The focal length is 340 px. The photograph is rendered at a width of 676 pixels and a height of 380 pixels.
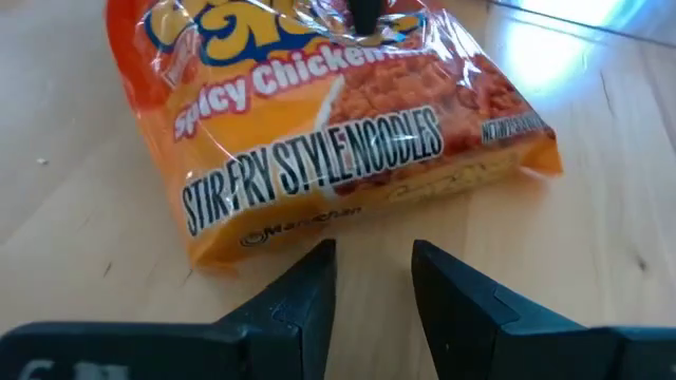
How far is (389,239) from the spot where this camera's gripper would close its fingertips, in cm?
1.3

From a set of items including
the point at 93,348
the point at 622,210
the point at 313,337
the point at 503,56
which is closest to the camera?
the point at 93,348

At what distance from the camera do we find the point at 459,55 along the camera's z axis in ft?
0.39

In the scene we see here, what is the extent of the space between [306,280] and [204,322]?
0.04 meters

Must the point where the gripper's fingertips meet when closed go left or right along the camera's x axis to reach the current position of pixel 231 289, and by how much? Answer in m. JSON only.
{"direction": "left", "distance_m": 0.044}

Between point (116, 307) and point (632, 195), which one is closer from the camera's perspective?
point (116, 307)

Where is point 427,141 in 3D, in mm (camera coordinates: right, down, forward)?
(25, -15, 100)

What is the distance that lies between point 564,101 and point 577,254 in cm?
9.0

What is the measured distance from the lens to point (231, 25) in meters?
0.10

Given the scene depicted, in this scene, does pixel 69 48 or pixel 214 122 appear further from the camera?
pixel 69 48

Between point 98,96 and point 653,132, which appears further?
point 653,132

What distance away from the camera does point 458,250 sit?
120mm

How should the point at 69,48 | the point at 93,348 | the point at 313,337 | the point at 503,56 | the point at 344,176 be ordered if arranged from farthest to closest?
the point at 503,56
the point at 69,48
the point at 344,176
the point at 313,337
the point at 93,348

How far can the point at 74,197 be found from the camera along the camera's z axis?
0.381 feet

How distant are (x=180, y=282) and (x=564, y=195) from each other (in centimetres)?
14.8

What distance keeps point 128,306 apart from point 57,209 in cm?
4.5

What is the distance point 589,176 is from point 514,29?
11.4 centimetres

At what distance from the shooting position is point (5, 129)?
12.9 cm

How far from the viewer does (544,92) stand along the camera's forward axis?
0.18 meters

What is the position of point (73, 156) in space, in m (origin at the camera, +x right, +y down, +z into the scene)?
(-0.099, -0.014, 0.125)

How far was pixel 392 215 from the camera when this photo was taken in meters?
0.12

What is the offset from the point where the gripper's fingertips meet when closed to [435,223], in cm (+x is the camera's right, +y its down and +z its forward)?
(2.5, -0.8, 1.6)

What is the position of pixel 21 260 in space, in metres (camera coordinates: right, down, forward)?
(-0.097, 0.020, 0.103)

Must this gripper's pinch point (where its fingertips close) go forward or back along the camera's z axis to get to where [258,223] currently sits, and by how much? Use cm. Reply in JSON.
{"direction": "back", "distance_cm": 1.9}

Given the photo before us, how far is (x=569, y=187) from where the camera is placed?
0.14 metres

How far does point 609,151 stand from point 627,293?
0.07m

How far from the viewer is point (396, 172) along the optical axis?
0.323ft
